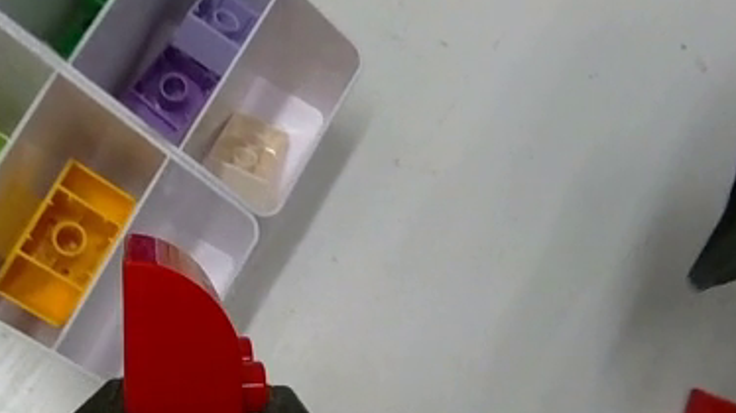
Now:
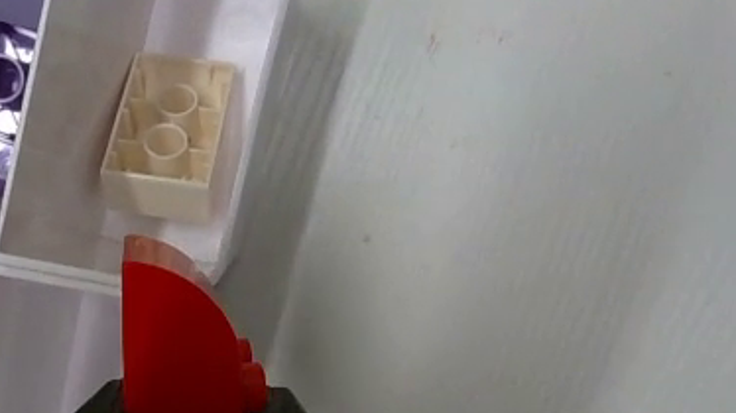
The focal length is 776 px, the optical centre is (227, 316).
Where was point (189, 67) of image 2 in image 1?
[262, 127]
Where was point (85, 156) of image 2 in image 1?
[208, 141]
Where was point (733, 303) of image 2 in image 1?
[533, 354]
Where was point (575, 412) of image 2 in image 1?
[435, 395]
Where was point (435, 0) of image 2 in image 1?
[402, 141]
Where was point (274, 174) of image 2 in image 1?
[291, 204]
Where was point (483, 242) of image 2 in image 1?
[401, 279]
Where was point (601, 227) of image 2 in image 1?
[468, 289]
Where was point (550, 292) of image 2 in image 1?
[433, 318]
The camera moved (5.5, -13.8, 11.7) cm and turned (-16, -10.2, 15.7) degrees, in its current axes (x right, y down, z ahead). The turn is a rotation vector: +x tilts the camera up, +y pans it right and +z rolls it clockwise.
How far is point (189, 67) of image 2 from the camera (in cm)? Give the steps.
In image 1: (262, 127)
Lens distortion: small
With the camera's turn undone = (262, 127) rotated by (16, 10.2, -15.7) degrees = (322, -154)
Disparity in y = -154 - 67 = -221 px
Pixels from centre = -154 - 316 = -470 px
Depth = (focal length · move down - pixels from centre · move ahead) / disparity = (776 · (-13.8) - (-470) · 11.7) / (-221) = (-10708.8 - (-5499)) / (-221) = -5209.8 / (-221) = 23.6 cm
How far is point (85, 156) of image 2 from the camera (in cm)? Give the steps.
In image 1: (208, 141)
Lens distortion: small
With the camera's turn undone = (208, 141) rotated by (16, 10.2, -15.7) degrees = (267, -115)
Disparity in y = -115 - 156 = -271 px
Pixels from centre = -115 - 316 = -431 px
Depth = (focal length · move down - pixels from centre · move ahead) / disparity = (776 · (-13.8) - (-431) · 11.7) / (-271) = (-10708.8 - (-5042.7)) / (-271) = -5666.1 / (-271) = 20.9 cm
